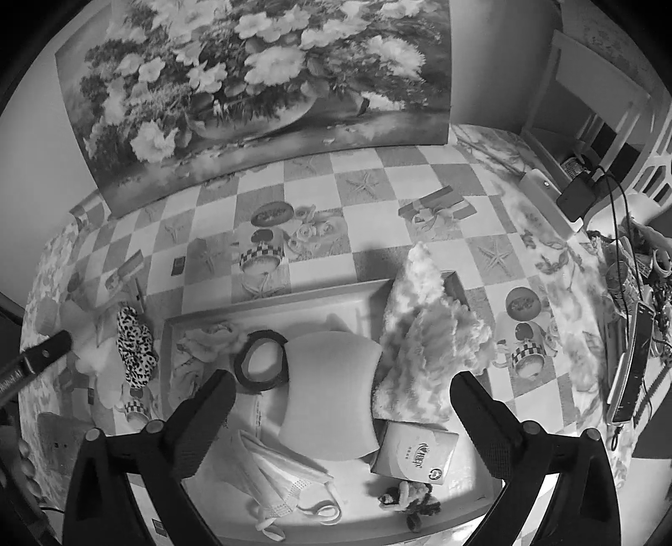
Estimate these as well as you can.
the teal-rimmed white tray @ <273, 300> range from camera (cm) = 22.3
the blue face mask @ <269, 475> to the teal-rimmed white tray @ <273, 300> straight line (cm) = 15.1
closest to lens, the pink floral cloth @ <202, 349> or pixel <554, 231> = pink floral cloth @ <202, 349>
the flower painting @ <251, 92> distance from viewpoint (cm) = 24.0
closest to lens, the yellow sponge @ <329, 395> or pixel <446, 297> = yellow sponge @ <329, 395>
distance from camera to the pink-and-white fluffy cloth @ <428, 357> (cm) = 17.2
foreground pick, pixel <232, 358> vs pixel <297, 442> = pixel <297, 442>
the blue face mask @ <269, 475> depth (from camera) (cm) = 16.5
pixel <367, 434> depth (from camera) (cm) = 17.1
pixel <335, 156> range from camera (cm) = 32.4
